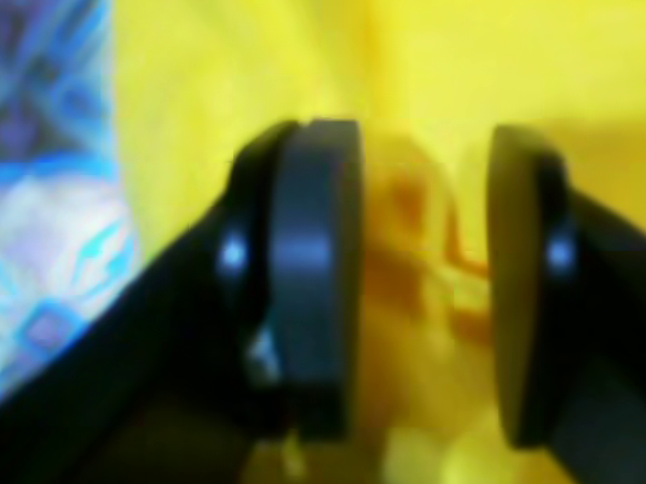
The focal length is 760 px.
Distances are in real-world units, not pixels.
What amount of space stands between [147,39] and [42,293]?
0.215 ft

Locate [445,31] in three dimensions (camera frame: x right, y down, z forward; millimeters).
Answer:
(25, -43, 150)

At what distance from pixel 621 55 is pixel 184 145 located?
9.3 cm

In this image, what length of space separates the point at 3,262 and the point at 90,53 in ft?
0.178

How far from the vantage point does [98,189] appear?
0.186m

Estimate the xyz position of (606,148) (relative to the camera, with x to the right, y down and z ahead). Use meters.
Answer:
(0.056, -0.019, 0.143)

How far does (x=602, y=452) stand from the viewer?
0.084 metres

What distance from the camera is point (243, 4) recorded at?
154mm

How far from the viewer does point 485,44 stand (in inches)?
5.85

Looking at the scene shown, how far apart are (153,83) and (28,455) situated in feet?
0.395

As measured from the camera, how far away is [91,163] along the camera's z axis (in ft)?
0.609

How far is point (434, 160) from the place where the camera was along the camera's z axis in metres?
0.150

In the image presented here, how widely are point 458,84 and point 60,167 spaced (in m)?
0.097

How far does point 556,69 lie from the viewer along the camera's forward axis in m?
0.146

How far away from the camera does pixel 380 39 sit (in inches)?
5.97

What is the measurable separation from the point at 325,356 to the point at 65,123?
0.119 metres

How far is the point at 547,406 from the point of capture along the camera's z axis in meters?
0.097

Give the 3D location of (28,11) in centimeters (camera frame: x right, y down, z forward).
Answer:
(-6.8, -5.4, 18.6)
